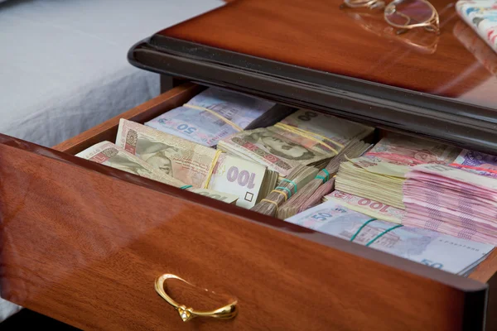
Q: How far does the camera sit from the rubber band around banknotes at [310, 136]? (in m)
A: Maybe 0.84 metres.
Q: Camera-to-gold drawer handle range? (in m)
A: 0.68 metres, roughly.
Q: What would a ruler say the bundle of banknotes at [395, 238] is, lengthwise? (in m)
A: My estimate is 0.13 metres.
